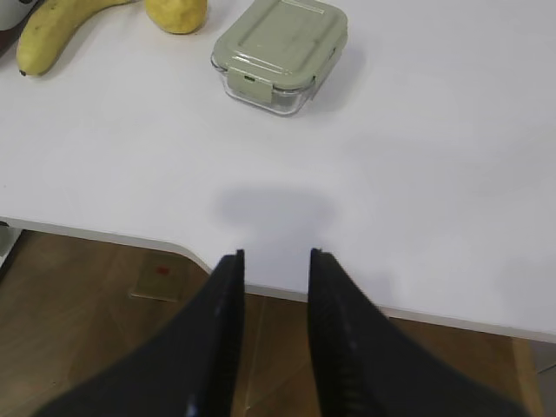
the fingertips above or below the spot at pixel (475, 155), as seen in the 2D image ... below
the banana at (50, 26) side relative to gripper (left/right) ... left
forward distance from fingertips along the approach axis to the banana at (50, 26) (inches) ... 15.1
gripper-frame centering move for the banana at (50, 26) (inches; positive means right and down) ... -8.9, -1.8
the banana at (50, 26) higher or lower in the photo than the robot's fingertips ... higher
